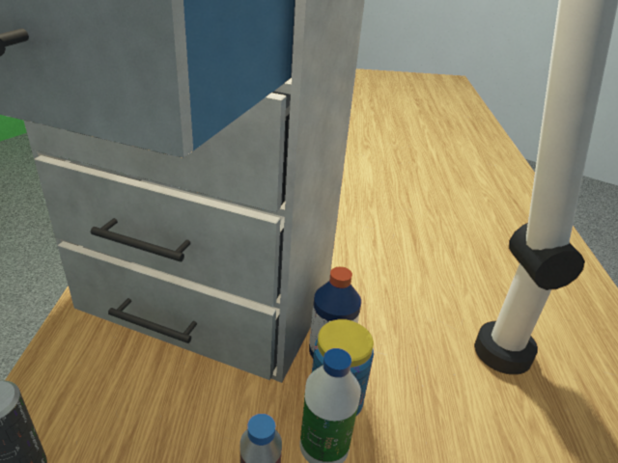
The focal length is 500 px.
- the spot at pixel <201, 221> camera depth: 581 millimeters
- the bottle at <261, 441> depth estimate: 522 millimeters
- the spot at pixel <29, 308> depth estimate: 1830 millimeters
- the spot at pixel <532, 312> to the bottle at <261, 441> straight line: 414 millimeters
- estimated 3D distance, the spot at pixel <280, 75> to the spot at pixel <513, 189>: 940 millimeters
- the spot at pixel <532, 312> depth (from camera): 700 millimeters
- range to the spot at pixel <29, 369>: 686 millimeters
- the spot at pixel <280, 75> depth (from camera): 453 millimeters
